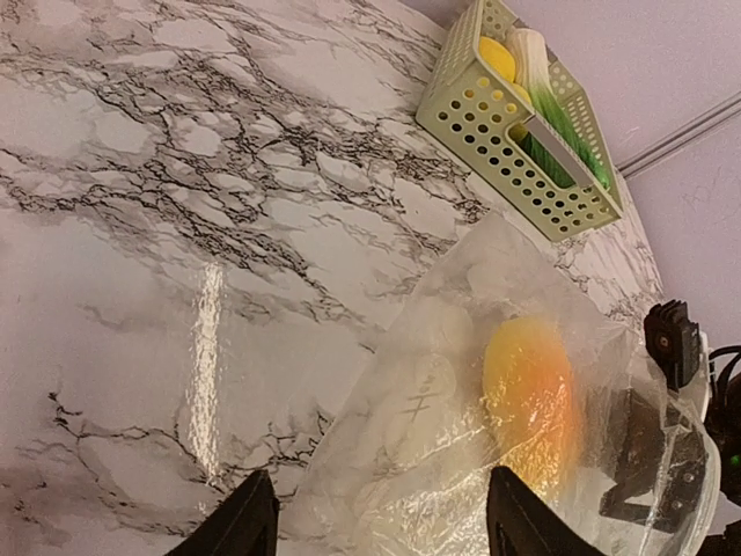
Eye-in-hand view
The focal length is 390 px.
For the fingers to line up with the pale green basket at (469, 109), the hand should shift 2.7 inches right.
The planar move that aligns the end effector with the lemon at (494, 55) is 4.7 inches right and 6.3 inches up.
Aiming the end effector at the pale green basket at (469, 109) requires, in the camera image, a move up.
The axial distance from the jaws to the pale green basket at (469, 109) is 9.7 inches.
